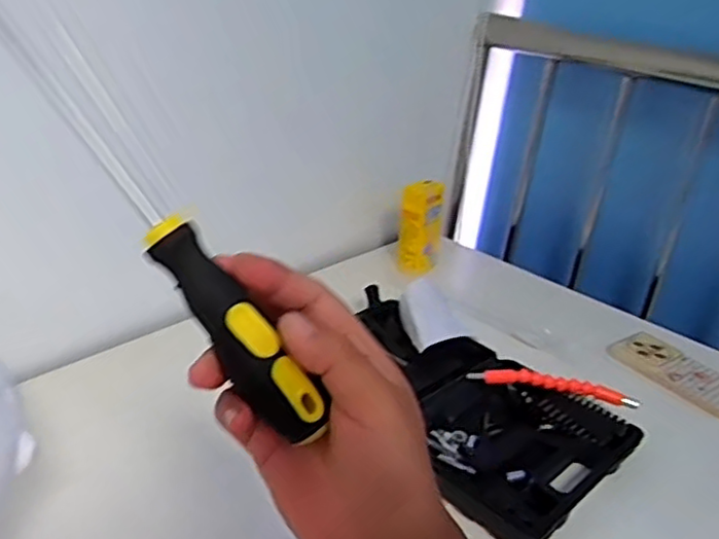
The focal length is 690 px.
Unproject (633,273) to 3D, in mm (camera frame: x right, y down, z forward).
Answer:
(522, 7, 1313)

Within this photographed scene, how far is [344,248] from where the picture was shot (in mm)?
1084

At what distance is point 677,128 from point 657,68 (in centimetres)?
10.7

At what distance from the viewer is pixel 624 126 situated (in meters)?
1.111

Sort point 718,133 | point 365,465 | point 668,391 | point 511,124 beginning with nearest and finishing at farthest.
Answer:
point 365,465 → point 668,391 → point 718,133 → point 511,124

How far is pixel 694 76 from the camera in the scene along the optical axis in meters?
0.966

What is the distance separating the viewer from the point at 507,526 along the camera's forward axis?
56.6 centimetres

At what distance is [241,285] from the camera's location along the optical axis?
27.9 centimetres

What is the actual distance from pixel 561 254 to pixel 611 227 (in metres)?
0.101

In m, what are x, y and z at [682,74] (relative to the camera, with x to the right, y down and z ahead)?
(0.457, -0.276, 0.975)

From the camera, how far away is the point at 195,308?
275 millimetres

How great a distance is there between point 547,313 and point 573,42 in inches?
19.73

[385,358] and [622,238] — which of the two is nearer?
[385,358]

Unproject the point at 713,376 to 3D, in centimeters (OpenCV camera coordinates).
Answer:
(43.7, 13.3, 85.1)

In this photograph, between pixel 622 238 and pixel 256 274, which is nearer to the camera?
pixel 256 274

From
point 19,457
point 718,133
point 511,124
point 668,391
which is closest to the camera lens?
point 19,457

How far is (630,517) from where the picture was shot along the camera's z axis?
0.883 meters

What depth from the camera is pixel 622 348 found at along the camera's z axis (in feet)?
2.920

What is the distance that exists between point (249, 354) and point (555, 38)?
1079 mm

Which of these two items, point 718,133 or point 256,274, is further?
point 718,133

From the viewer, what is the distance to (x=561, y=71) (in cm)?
109.9

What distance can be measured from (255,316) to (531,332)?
69.3 centimetres

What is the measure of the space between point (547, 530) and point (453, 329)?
31.4cm
